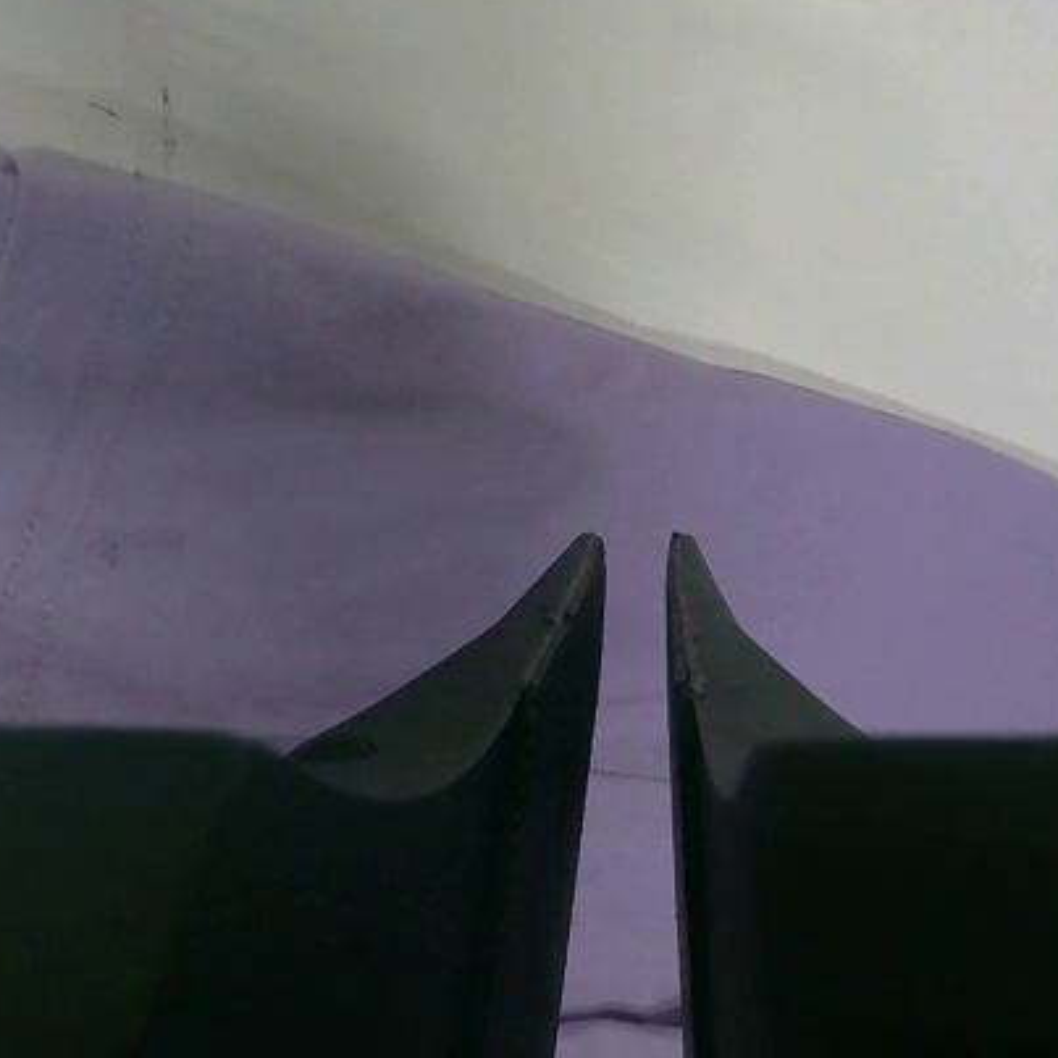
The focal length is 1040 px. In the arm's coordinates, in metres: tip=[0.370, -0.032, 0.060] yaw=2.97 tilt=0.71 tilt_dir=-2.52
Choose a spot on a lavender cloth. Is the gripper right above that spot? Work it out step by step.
Lavender cloth: at (185, 460)
Where the gripper would land: (502, 438)
Error right in the picture: about -0.053 m
Error up in the picture: about 0.007 m, ignoring height (the point only appears below the landing spot because of the viewpoint)
Picture right, in the arm's axes = (cos(yaw), sin(yaw)) = (cos(2.97), sin(2.97)) = (-0.985, 0.171)
Picture up, in the arm's axes = (-sin(yaw), cos(yaw)) = (-0.171, -0.985)
Move = error right * picture right + error up * picture up = -0.053 * (-0.985, 0.171) + 0.007 * (-0.171, -0.985) = (0.051, -0.016) m
Goal = tip + move = (0.370, -0.032) + (0.051, -0.016) = (0.421, -0.048) m
Distance to move = sqrt(0.051^2 + (-0.016)^2) = 0.053 m
Lined up (within 0.02 m)? 0.053 >= 0.02, so no
